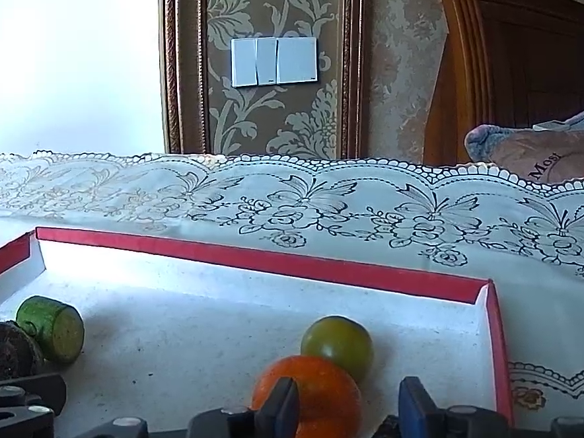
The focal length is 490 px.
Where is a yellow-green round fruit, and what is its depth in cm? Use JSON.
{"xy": [335, 337], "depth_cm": 21.5}
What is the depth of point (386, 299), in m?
0.270
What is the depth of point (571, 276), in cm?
33.5
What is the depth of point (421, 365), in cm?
24.4
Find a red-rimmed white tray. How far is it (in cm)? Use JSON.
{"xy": [184, 322], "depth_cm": 26.9}
